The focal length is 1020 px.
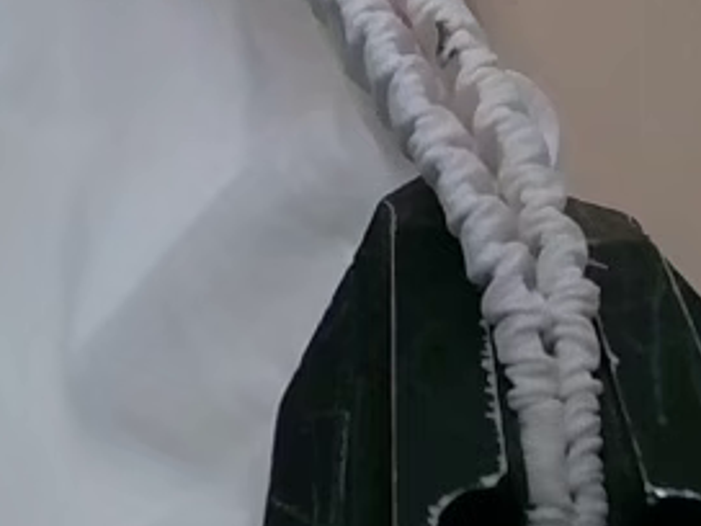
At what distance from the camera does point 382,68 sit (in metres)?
0.078

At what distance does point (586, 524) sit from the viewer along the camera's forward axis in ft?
0.201

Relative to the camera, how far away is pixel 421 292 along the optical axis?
6.8 cm

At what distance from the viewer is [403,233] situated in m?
0.072

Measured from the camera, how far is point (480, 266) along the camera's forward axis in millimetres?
67

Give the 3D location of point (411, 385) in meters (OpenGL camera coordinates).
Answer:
(0.004, -0.007, -0.063)

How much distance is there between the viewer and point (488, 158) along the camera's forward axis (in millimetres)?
75

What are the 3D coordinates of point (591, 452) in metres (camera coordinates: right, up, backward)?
(0.015, -0.011, -0.062)

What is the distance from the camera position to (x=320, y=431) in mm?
63

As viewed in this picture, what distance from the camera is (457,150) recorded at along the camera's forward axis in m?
0.072

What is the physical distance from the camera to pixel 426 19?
80mm

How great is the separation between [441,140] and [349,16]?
0.050ft

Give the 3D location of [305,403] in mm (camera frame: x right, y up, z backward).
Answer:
(-3, -9, -65)
